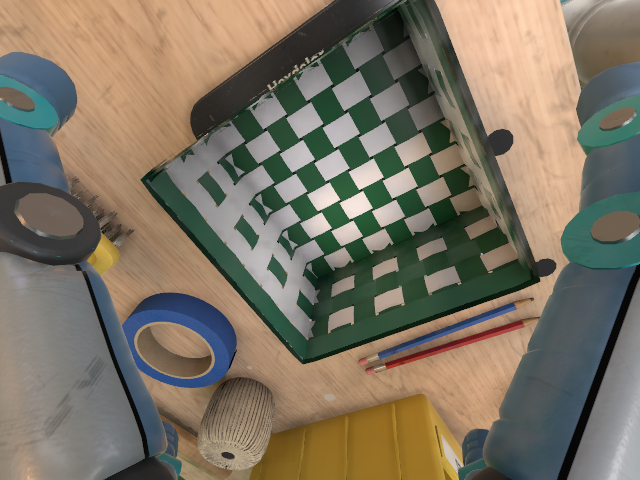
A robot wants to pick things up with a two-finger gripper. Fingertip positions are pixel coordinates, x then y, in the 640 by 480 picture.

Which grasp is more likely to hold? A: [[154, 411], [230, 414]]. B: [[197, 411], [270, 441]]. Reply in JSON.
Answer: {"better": "B", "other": "finger_hits_object"}

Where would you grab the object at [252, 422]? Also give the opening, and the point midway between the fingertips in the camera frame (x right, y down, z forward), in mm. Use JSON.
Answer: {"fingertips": [[197, 413], [278, 434]], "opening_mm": 90, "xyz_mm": [-89, 199, 377]}

